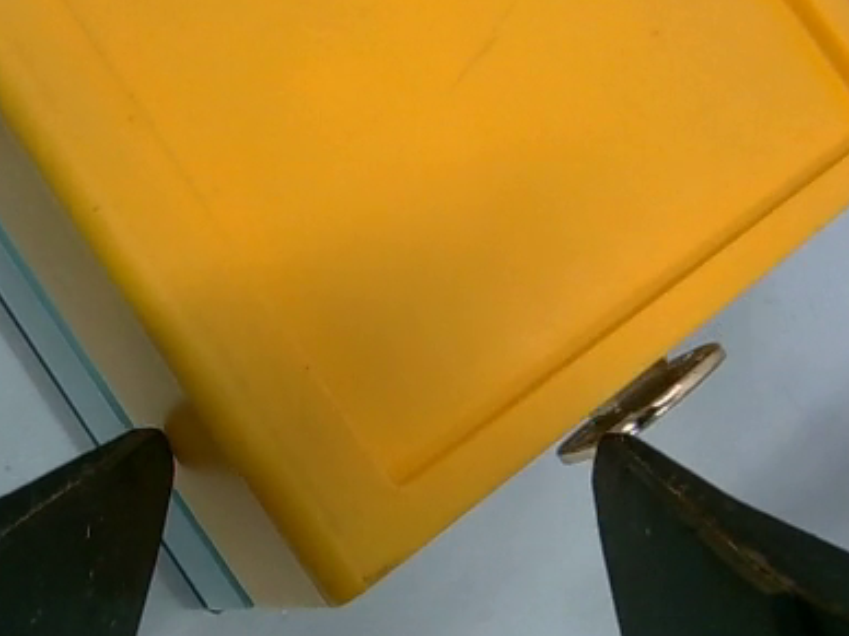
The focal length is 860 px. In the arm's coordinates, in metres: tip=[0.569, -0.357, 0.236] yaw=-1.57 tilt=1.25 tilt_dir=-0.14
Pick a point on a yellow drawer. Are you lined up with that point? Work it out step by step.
Yellow drawer: at (419, 112)
Going straight down, the gripper lands at: (380, 447)
Gap right in the picture ≈ -0.004 m
Gap up in the picture ≈ 0.050 m
Picture right, in the arm's axes = (cos(yaw), sin(yaw)) = (cos(-1.57), sin(-1.57)) = (0.001, -1.000)
Picture up, in the arm's axes = (-sin(yaw), cos(yaw)) = (1.000, 0.001)
Move = gap right × picture right + gap up × picture up = -0.004 × (0.001, -1.000) + 0.050 × (1.000, 0.001) = (0.050, 0.004) m
Goal = tip + move = (0.569, -0.357) + (0.050, 0.004) = (0.619, -0.353) m
Length of the move = √(0.050² + 0.004²) = 0.050 m
Lined up (within 0.02 m)? 0.050 ≥ 0.02, so no
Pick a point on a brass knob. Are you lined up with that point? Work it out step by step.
Brass knob: at (672, 379)
Going straight down, the gripper lands at: (380, 447)
Gap right in the picture ≈ 0.060 m
Gap up in the picture ≈ 0.018 m
Picture right, in the arm's axes = (cos(yaw), sin(yaw)) = (cos(-1.57), sin(-1.57)) = (0.001, -1.000)
Picture up, in the arm's axes = (-sin(yaw), cos(yaw)) = (1.000, 0.001)
Move = gap right × picture right + gap up × picture up = 0.060 × (0.001, -1.000) + 0.018 × (1.000, 0.001) = (0.018, -0.060) m
Goal = tip + move = (0.569, -0.357) + (0.018, -0.060) = (0.587, -0.417) m
Length of the move = √(0.018² + (-0.060)²) = 0.063 m
Lined up (within 0.02 m)? 0.063 ≥ 0.02, so no
